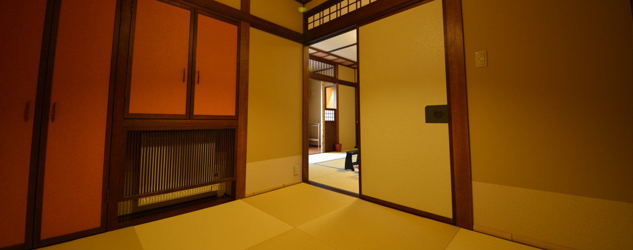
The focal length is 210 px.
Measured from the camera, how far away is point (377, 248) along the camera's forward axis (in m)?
1.42

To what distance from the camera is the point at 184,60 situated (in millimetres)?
2014

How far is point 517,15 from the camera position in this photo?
5.06 feet

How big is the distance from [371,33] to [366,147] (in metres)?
1.27

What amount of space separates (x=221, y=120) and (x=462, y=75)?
2.31 meters

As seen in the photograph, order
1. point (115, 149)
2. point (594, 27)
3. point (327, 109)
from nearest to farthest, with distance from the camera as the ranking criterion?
point (594, 27), point (115, 149), point (327, 109)

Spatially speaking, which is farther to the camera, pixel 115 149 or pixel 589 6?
pixel 115 149

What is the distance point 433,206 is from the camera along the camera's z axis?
1.88 meters

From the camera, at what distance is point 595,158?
131 cm

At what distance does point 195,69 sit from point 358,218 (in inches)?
82.8

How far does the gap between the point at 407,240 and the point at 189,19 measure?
2724 millimetres

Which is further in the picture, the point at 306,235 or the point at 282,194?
the point at 282,194

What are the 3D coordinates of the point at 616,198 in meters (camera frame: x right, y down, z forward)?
(1.79, 0.44, 1.26)

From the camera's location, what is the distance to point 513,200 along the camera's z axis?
5.04ft

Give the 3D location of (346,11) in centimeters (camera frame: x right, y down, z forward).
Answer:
(37, -143, 264)

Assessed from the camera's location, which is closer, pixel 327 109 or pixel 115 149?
pixel 115 149

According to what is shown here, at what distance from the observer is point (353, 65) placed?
703 cm

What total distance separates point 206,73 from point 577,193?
10.0 ft

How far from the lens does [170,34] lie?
194 cm

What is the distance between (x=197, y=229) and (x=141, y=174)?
73cm

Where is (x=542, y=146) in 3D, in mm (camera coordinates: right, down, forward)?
(1557, 151, 1450)

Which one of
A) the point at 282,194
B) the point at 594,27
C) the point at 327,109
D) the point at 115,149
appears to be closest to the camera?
the point at 594,27

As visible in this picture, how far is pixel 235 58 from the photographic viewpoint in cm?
235
